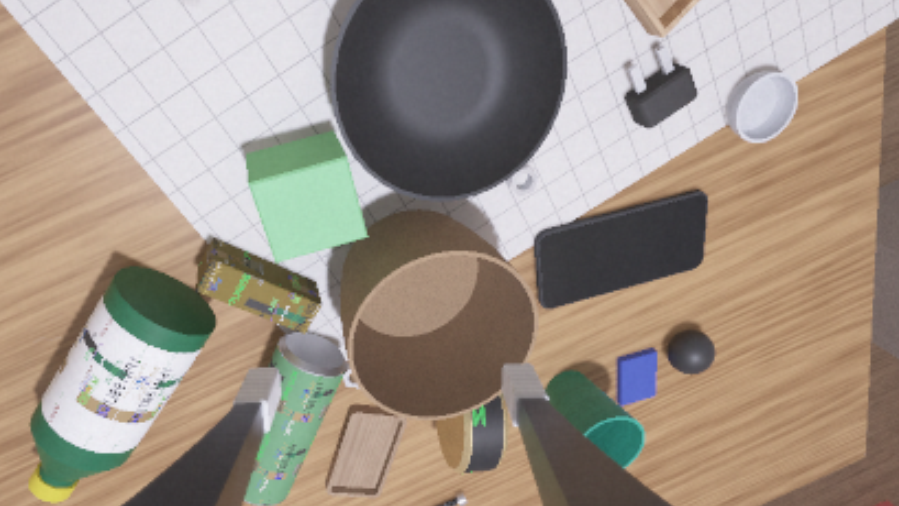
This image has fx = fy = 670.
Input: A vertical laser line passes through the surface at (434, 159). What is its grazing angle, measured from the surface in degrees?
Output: ~51°
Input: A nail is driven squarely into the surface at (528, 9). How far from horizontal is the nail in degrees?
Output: ~38°
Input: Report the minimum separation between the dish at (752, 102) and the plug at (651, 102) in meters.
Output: ~0.039 metres
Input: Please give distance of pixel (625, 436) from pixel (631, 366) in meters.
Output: ~0.070 metres
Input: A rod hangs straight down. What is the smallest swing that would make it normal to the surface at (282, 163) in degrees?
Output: ~89°
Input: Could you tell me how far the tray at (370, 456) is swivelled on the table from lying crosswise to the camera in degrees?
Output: ~71°
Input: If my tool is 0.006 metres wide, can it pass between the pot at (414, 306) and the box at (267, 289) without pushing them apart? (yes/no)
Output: Yes
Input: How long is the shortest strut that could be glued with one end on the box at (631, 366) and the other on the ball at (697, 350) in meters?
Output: ~0.008 metres
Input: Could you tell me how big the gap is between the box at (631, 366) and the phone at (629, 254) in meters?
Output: ~0.076 metres
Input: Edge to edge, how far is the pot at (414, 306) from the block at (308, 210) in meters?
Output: ~0.013 metres
